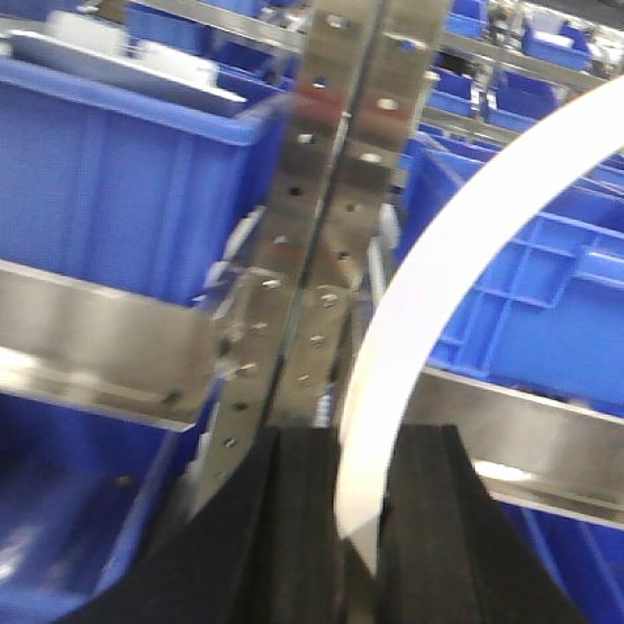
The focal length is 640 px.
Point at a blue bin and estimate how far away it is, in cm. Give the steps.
Pixel: (84, 179)
Opposite edges: (88, 279), (112, 88)
Size in pixels = √((112 - 88)² + (279 - 88)²) = 193 px
Physical size ≈ 15.1 cm
Depth = focal length × physical size / size in pixels = 640 × 15.1 / 193 = 50.1 cm
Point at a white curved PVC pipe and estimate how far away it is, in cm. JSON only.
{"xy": [581, 134], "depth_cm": 9.3}
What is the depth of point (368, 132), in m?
0.537
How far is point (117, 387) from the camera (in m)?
0.520
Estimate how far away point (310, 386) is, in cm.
62.1
